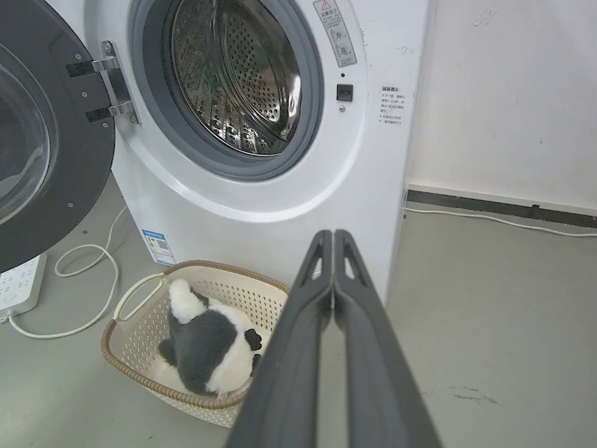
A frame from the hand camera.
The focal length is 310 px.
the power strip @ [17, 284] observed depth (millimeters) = 837
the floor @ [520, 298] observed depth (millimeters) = 692
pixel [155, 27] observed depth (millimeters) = 510
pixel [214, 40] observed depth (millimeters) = 662
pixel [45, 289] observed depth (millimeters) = 856
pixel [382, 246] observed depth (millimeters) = 523
